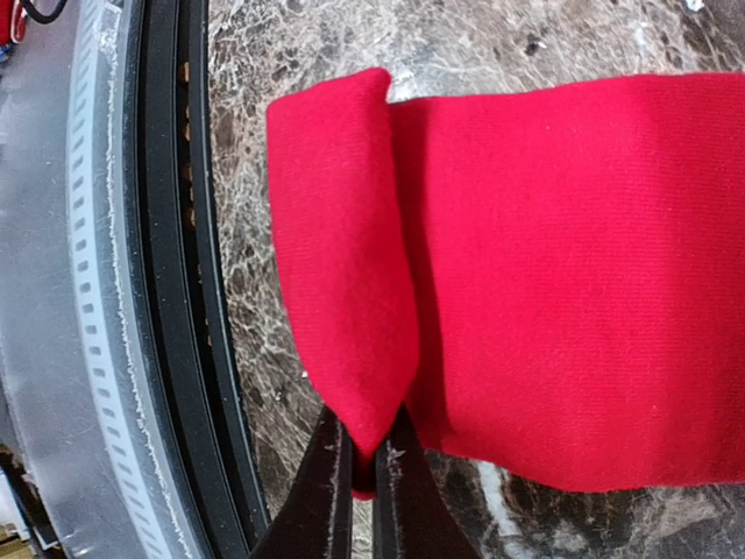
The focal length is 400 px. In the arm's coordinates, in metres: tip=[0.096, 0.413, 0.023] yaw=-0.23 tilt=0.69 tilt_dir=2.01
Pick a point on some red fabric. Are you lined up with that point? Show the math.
Red fabric: pixel (513, 264)
Where the gripper would land if it went straight down: (394, 400)
Error right in the image ~ 0.028 m
Error up in the image ~ 0.033 m
Image right, in the arm's axes = (cos(yaw), sin(yaw)) = (cos(-0.23), sin(-0.23)) = (0.974, -0.228)
Image up, in the arm's axes = (-sin(yaw), cos(yaw)) = (0.228, 0.974)
Move = error right * image right + error up * image up = 0.028 * (0.974, -0.228) + 0.033 * (0.228, 0.974) = (0.035, 0.026) m
Goal = tip + move = (0.096, 0.413) + (0.035, 0.026) = (0.131, 0.439) m
Distance to move = sqrt(0.035**2 + 0.026**2) = 0.044 m
Lined up (within 0.02 m)? 0.044 >= 0.02, so no
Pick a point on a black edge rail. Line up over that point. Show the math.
Black edge rail: pixel (179, 250)
Where the gripper would land if it went straight down: (394, 400)
Error right in the image ~ -0.081 m
Error up in the image ~ 0.036 m
Image right, in the arm's axes = (cos(yaw), sin(yaw)) = (cos(-0.23), sin(-0.23)) = (0.974, -0.228)
Image up, in the arm's axes = (-sin(yaw), cos(yaw)) = (0.228, 0.974)
Move = error right * image right + error up * image up = -0.081 * (0.974, -0.228) + 0.036 * (0.228, 0.974) = (-0.071, 0.054) m
Goal = tip + move = (0.096, 0.413) + (-0.071, 0.054) = (0.025, 0.467) m
Distance to move = sqrt((-0.071)**2 + 0.054**2) = 0.089 m
Lined up before the move (within 0.02 m)? 0.089 >= 0.02, so no
